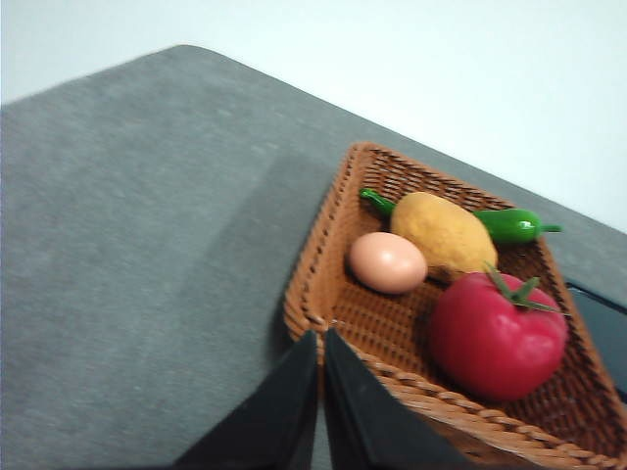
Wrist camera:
yellow-orange fruit pixel	(444,235)
egg (x, y)	(387,261)
pixel of the tomato	(496,335)
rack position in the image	Not in the image.
green pepper (x, y)	(508,226)
